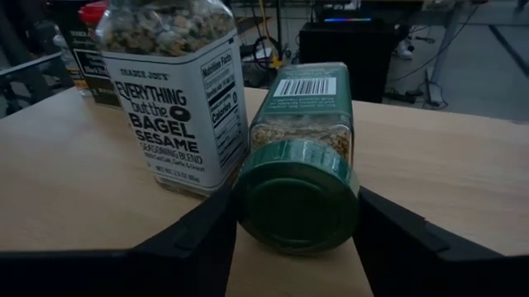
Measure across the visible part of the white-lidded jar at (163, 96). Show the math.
True span ≈ 5.6 cm
Opposite edges: (120, 101), (243, 88)
Span in the image = √((243 - 120)² + (101 - 88)²) = 124 px
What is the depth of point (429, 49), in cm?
260.4
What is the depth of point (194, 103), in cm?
10.5
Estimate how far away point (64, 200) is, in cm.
14.4
